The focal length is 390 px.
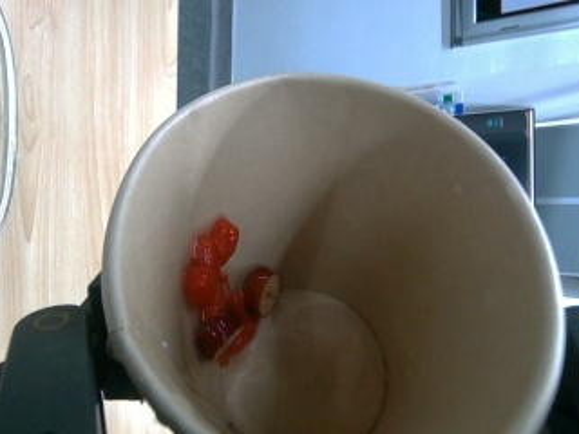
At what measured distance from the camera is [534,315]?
0.069m

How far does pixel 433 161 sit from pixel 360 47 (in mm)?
1455

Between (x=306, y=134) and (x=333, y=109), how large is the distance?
0.011m

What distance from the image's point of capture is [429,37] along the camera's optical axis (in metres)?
1.314

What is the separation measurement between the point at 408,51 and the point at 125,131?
1.201 metres

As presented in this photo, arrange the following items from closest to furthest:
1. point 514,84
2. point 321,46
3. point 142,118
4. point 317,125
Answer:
point 317,125
point 142,118
point 514,84
point 321,46

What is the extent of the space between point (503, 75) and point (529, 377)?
1.420m

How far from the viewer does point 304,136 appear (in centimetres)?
10.7

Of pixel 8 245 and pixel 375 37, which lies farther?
pixel 375 37

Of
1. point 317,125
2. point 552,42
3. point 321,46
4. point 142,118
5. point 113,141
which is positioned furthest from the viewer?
point 321,46

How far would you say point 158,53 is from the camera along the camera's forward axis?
1.451 ft

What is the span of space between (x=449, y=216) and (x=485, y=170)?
1.4 cm

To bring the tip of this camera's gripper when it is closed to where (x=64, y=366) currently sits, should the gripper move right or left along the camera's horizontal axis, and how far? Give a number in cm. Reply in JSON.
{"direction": "left", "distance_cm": 3.5}

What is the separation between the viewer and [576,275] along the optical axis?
171.4 cm

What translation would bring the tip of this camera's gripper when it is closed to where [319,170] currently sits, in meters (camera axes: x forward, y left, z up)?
(0.005, -0.007, 0.020)

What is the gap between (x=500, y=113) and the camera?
5.209 ft

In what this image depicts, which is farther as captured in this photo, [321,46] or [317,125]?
[321,46]

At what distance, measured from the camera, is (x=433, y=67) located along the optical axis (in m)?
1.319

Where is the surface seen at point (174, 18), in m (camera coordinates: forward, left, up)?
(0.467, 0.140, 0.241)

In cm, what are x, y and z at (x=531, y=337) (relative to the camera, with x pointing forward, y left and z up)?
(6.8, -4.0, -2.0)

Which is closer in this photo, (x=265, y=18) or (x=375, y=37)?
(x=375, y=37)

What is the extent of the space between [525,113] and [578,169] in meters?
0.370

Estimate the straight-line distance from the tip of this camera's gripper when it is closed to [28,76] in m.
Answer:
0.304

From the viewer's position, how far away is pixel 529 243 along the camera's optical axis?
74 mm

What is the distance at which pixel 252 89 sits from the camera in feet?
0.301

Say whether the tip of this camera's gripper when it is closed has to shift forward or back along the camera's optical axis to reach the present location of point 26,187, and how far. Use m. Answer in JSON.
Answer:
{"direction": "forward", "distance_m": 0.185}

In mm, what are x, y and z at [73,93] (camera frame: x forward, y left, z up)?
(336, 193, 110)
